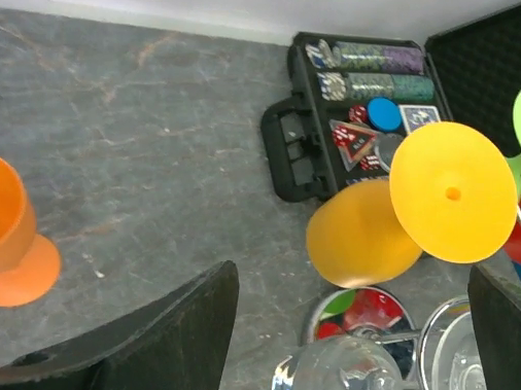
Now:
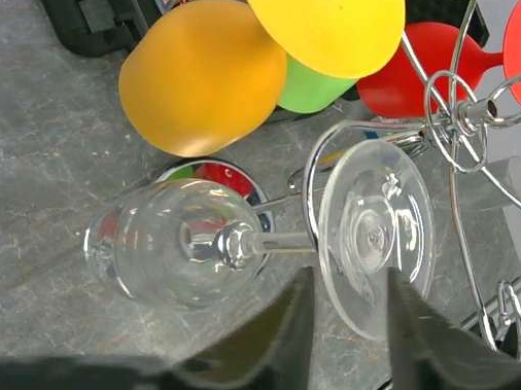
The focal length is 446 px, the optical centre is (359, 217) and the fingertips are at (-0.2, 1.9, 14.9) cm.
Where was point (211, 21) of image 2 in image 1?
[375, 202]
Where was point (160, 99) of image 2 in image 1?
[333, 251]
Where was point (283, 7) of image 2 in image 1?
[418, 212]
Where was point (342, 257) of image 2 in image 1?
out of view
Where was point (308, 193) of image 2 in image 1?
[421, 353]
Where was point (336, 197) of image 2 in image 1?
[444, 356]
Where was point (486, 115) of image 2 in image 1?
out of view
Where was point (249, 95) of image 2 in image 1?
[394, 255]
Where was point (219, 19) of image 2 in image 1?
[381, 201]
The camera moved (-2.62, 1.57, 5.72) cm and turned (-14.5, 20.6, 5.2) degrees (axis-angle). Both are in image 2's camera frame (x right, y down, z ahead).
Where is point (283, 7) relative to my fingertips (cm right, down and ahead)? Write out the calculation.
Match in image 1: (418, 212)
Lens distortion: small
With the camera's turn undone = (418, 212) rotated by (14.5, -20.6, -5.2) degrees = (248, 96)
Parallax in y = 96 - 7 = 89 px
Pixels from centre = 96 - 217 = -121 px
Depth = (focal length * move down - pixels from centre * move ahead) / parallax = (446 * 1.57 - (-121) * 5.72) / 89 = (700.22 - (-692.12)) / 89 = 1392.34 / 89 = 15.6 cm
Right of the camera = (x - centre x) * depth / focal length = (283 - 359) * 15.6 / 446 = -2.7 cm
Down from the camera = (y - centre y) * depth / focal length = (7 - 217) * 15.6 / 446 = -7.3 cm
From the fingertips = (right, down, depth) - fingertips = (-2.7, -7.3, 15.6) - (-0.2, 1.9, 14.9) = (-2.5, -9.2, 0.7) cm
Between the fingers? no
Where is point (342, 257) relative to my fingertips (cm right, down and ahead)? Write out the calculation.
Match in image 1: out of view, so can't triangulate
Depth: about 14.5 cm
Right of the camera = (x - centre x) * depth / focal length = (342 - 359) * 14.5 / 446 = -0.6 cm
Down from the camera = (y - centre y) * depth / focal length = (257 - 217) * 14.5 / 446 = 1.3 cm
From the fingertips = (right, down, depth) - fingertips = (-0.6, 1.3, 14.5) - (-0.2, 1.9, 14.9) = (-0.4, -0.6, -0.4) cm
Between the fingers? yes
